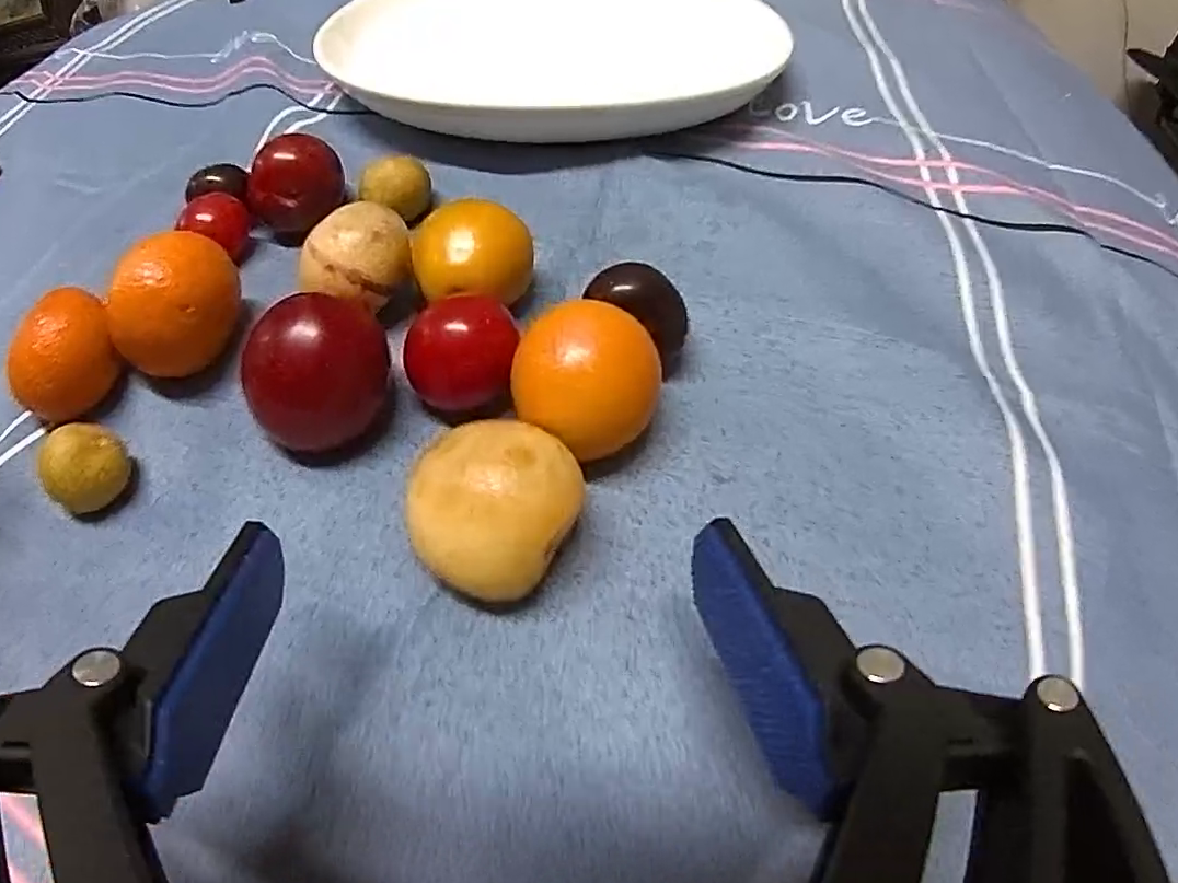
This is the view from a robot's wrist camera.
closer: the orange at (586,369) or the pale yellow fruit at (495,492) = The pale yellow fruit
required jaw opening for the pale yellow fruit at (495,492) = 3.5cm
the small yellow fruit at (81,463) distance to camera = 15.7cm
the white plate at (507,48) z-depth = 36.2cm
